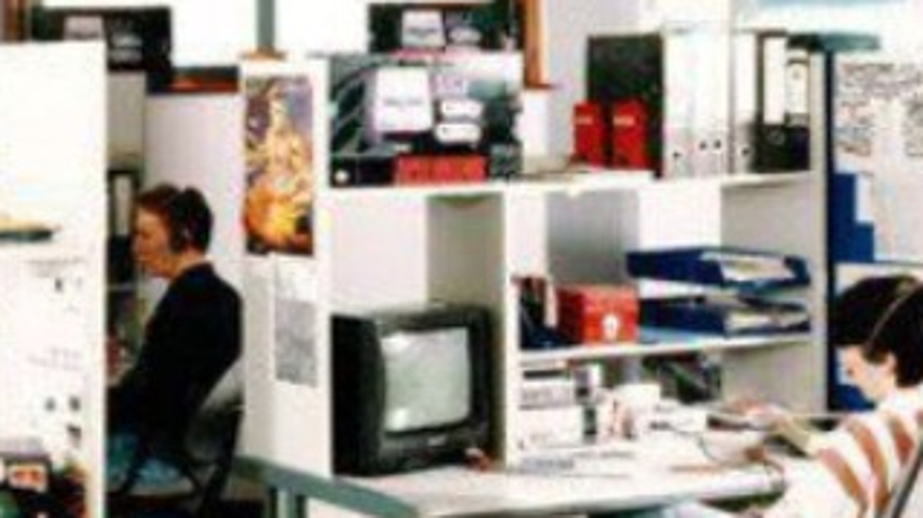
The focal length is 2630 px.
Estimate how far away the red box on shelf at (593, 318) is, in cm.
580.9
